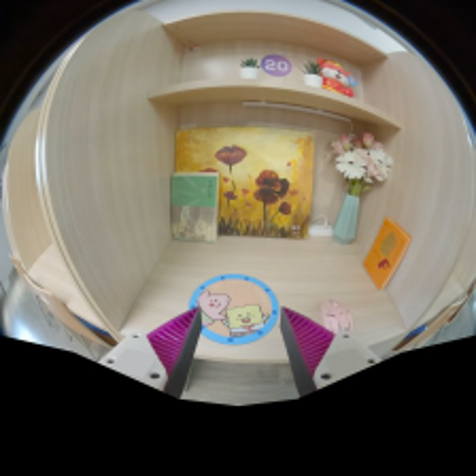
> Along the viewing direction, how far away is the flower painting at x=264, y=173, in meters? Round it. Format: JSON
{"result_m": 0.60}
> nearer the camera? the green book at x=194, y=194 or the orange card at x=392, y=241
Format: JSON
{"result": "orange card"}
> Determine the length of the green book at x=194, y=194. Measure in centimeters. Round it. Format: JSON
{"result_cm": 24}
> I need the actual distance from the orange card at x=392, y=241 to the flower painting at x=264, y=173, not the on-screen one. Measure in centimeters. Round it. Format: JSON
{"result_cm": 47}
